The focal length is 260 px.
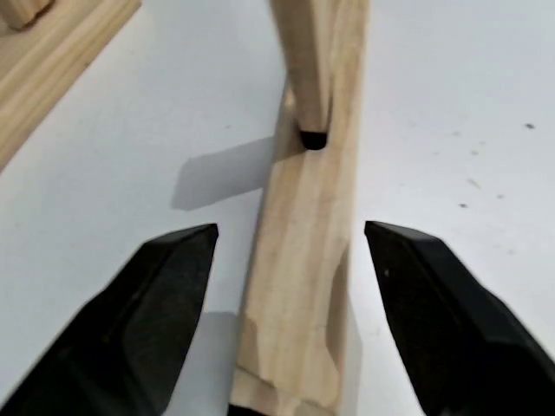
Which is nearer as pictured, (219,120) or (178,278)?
(178,278)

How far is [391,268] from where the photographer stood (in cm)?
7.9

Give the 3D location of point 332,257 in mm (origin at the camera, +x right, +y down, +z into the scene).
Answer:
(21, 14, 107)

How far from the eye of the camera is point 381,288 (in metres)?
0.09

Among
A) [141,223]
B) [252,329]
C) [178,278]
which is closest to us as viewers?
[178,278]

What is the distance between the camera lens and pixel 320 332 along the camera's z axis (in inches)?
3.81

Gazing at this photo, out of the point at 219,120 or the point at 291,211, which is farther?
the point at 219,120

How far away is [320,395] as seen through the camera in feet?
0.29

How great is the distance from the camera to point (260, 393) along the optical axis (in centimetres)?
9.1

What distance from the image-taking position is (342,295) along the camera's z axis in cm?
10.3

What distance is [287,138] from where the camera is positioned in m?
0.13

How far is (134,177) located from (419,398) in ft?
0.51

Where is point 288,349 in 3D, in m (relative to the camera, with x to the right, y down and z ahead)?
(0.003, 0.046, 0.095)

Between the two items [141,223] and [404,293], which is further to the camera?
[141,223]

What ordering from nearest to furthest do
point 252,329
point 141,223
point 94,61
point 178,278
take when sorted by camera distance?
1. point 178,278
2. point 252,329
3. point 141,223
4. point 94,61

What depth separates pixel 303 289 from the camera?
10.1cm

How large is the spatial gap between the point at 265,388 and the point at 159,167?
0.400 ft

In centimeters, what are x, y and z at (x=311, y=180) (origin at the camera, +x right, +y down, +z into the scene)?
(1.5, -1.9, 11.9)

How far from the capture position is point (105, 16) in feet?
0.67

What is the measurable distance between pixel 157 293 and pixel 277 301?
0.05 metres

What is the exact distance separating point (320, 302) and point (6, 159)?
0.21 m

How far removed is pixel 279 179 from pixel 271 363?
0.248ft
